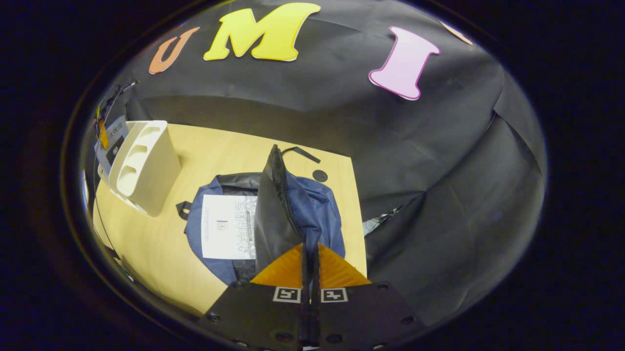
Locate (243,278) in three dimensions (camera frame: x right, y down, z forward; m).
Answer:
(-0.139, 0.217, 0.282)

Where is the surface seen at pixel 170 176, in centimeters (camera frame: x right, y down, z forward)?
(-40.8, -4.9, 34.7)

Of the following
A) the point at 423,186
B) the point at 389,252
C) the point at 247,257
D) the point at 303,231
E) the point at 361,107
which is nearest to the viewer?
the point at 303,231

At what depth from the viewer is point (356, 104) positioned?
0.407 metres

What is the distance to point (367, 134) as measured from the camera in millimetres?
508

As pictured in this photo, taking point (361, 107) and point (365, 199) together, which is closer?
point (361, 107)

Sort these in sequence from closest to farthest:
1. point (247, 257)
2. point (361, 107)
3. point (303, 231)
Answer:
point (303, 231) → point (247, 257) → point (361, 107)

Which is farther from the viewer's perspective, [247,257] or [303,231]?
[247,257]

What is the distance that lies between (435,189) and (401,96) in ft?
1.725

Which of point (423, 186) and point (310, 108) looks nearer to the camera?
point (310, 108)

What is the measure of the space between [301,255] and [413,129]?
0.572 metres

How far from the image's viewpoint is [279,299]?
0.206ft

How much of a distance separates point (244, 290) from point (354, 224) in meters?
0.459

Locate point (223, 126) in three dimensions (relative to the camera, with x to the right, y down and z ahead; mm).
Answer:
(-342, -301, 548)

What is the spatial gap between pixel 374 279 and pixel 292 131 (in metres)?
1.065

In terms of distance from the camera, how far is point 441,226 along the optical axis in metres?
0.507

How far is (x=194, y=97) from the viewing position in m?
0.398

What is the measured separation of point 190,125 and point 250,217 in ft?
1.972

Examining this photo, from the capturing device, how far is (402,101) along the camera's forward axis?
0.353 m

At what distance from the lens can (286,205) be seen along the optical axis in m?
0.154

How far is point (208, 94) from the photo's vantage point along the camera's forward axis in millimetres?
396

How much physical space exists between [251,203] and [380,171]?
0.540 metres

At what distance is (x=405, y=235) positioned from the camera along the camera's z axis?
72.6cm
